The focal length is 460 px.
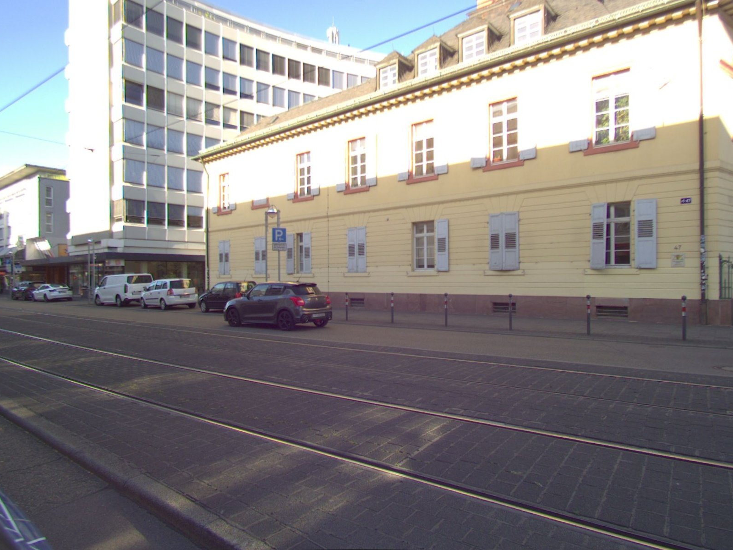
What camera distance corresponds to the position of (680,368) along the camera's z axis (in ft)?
24.0

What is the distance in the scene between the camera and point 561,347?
9789 millimetres

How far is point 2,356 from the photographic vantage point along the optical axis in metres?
8.87

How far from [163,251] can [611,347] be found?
37698 millimetres

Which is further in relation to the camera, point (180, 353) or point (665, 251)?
point (665, 251)

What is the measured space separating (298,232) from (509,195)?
36.3ft

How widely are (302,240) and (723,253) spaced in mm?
17411

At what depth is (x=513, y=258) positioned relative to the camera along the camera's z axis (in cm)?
1632

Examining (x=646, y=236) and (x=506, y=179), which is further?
(x=506, y=179)

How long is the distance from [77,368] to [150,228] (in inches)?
1356

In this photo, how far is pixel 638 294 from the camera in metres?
14.0

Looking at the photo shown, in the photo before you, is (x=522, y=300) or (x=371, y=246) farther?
(x=371, y=246)

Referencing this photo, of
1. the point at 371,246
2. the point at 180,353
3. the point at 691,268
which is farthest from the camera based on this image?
the point at 371,246

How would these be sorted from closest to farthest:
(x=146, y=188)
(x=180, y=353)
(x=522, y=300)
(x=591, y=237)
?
(x=180, y=353) < (x=591, y=237) < (x=522, y=300) < (x=146, y=188)

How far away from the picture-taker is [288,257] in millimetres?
23840

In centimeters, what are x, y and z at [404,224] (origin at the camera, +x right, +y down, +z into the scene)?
(160, -206, 1931)

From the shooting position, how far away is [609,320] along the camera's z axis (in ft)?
47.4

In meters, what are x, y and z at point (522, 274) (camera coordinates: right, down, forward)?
(5.50, -0.01, 16.18)

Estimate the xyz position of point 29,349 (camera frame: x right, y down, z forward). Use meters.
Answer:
(-7.20, 1.55, 9.67)

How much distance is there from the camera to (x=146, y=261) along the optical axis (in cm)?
3697

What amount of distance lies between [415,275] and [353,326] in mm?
4633

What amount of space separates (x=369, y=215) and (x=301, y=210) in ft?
14.6

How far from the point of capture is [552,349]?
9524 millimetres
